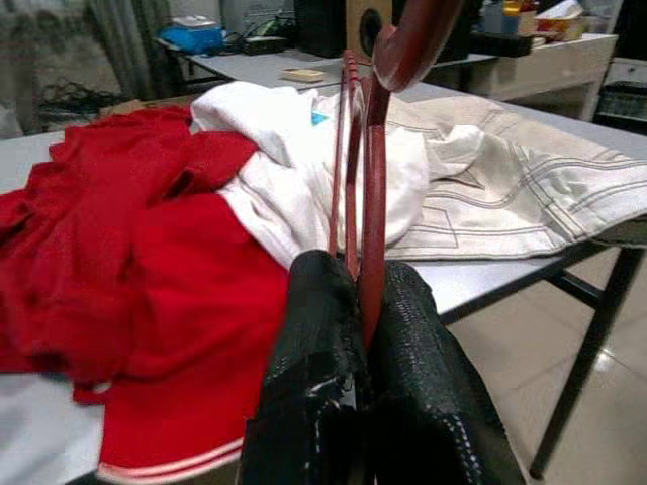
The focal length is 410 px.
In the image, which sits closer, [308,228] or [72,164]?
[308,228]

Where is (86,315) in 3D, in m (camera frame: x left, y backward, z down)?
(0.126, -0.222, 0.040)

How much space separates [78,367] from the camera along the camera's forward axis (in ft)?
0.71

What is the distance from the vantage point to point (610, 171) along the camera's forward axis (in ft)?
1.19

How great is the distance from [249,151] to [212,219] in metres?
0.11

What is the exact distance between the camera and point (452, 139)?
411 millimetres

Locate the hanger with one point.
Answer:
(363, 152)

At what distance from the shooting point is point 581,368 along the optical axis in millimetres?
701

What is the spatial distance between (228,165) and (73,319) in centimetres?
17.8

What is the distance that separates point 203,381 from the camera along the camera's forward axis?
0.22 meters

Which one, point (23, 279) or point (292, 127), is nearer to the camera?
point (23, 279)

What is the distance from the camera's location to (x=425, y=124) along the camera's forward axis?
0.53 meters

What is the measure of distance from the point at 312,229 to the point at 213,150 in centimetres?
14.1

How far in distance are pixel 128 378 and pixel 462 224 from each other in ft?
0.90

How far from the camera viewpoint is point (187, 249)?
0.910 ft

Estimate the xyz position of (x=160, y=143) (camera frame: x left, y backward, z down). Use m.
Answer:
(0.194, -0.498, -0.117)

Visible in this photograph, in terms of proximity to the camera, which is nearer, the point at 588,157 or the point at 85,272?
the point at 85,272

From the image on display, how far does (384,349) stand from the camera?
0.211 feet
